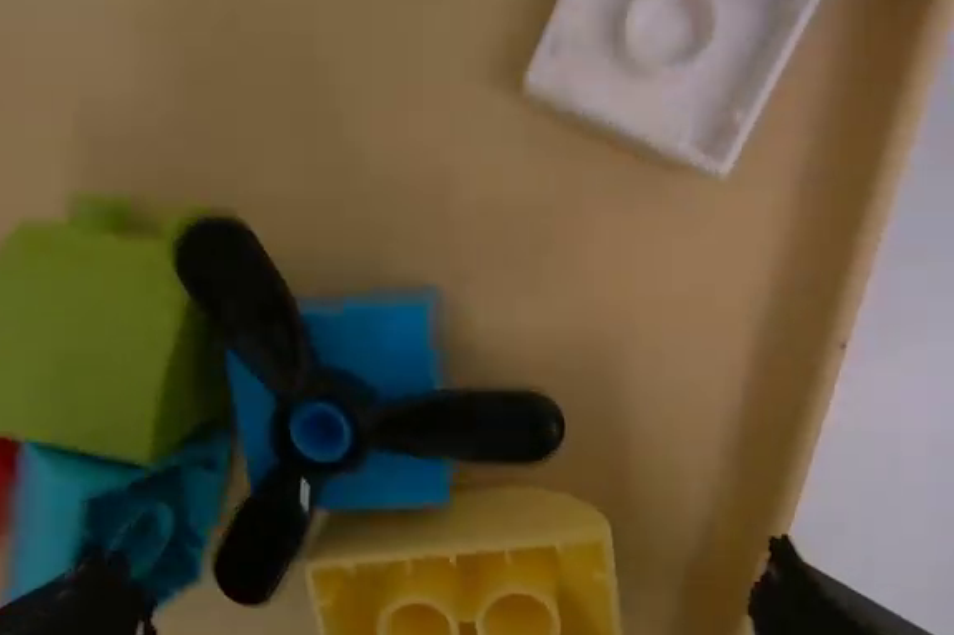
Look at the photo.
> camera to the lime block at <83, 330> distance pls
Somewhere near 3.6 inches.
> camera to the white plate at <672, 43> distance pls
Somewhere near 3.6 inches.
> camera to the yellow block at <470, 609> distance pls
Somewhere near 4.0 inches.
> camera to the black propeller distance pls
Somewhere near 3.7 inches.
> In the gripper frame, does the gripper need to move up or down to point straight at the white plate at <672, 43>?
You'd move up.
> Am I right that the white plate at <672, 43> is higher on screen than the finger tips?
Yes.
